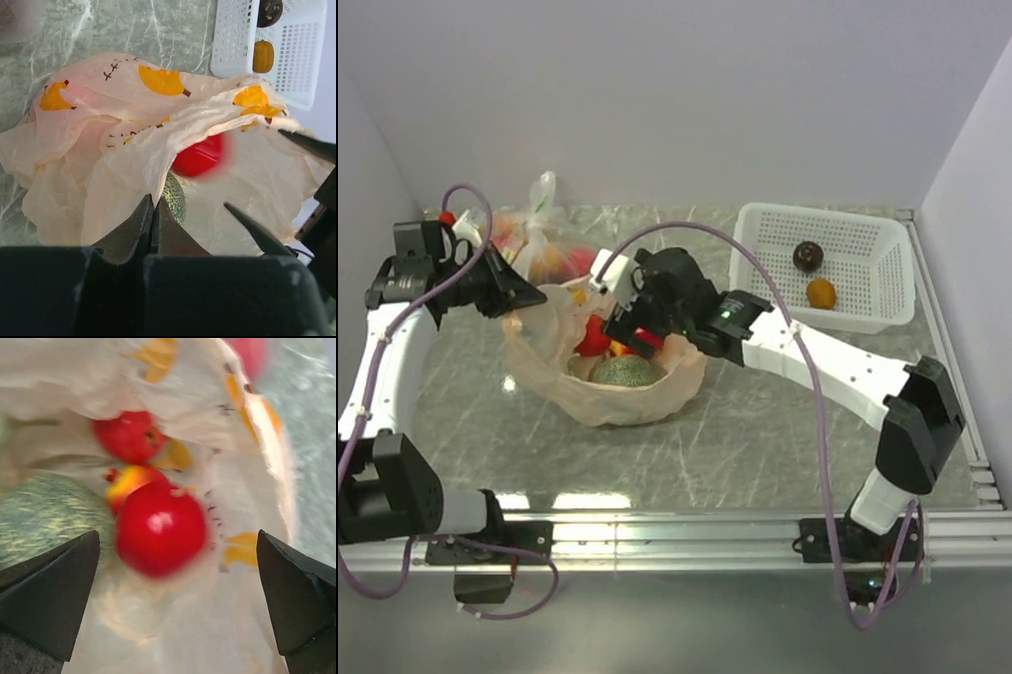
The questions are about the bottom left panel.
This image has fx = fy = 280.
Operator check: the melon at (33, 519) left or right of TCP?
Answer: left
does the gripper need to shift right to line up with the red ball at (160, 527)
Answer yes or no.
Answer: no
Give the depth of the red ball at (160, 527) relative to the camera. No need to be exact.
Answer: about 9 in
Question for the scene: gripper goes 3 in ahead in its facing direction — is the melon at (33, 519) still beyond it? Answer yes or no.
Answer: no
